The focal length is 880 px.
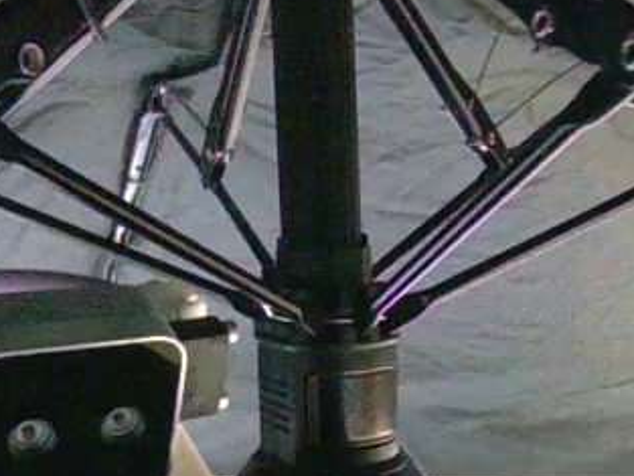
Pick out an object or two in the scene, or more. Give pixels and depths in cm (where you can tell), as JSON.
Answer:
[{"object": "runner", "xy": [329, 395], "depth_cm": 12.3}, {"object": "shaft", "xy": [317, 82]}]

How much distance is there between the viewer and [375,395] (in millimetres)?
125

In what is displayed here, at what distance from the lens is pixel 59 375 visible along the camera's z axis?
0.17m

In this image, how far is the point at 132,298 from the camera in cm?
19.2

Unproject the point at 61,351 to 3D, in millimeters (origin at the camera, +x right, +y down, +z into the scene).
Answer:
(-48, 22, 167)

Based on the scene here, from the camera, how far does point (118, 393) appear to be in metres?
0.17

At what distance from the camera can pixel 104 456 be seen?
176 mm

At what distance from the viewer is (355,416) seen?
0.12 m

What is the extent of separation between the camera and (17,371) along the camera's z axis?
163 millimetres

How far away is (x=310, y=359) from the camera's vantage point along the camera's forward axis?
4.91 inches
